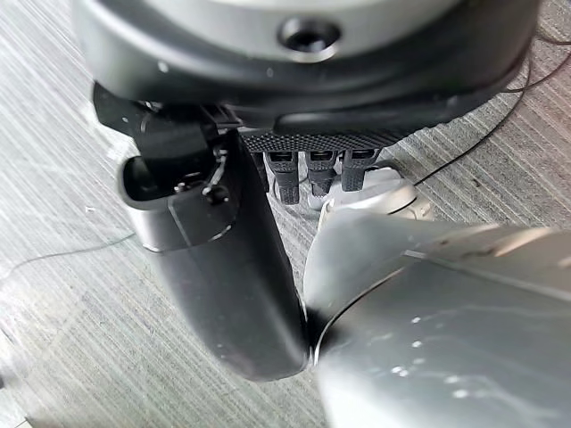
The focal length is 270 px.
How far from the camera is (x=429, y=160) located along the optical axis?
22.17 inches

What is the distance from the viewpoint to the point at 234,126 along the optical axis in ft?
0.202

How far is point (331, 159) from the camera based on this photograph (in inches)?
5.47

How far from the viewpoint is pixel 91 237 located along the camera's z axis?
2.387 ft

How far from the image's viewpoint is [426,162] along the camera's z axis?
1.852ft

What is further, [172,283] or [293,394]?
[293,394]

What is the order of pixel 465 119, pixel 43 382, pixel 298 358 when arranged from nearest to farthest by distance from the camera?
pixel 298 358 → pixel 465 119 → pixel 43 382

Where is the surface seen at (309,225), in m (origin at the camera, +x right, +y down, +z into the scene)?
(0.057, 0.003, 0.609)

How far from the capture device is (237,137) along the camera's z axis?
0.219ft

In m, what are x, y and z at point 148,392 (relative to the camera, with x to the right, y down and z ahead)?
(-0.378, 0.472, 0.751)

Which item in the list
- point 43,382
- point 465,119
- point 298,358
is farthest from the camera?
point 43,382

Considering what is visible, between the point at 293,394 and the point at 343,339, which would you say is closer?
the point at 343,339

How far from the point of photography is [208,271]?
0.070 m

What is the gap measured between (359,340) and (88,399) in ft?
3.483

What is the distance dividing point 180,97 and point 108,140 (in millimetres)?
773

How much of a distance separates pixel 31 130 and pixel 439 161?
104.9 cm

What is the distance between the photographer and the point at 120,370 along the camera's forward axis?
765 millimetres

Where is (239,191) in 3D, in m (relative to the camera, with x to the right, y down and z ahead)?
(-0.011, -0.008, 0.065)

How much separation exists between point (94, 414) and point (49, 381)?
0.623ft

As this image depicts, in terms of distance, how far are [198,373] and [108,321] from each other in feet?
0.968

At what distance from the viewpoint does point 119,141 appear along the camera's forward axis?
665 millimetres

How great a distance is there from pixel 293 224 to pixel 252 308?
0.535 meters

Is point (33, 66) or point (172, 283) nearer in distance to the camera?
point (172, 283)
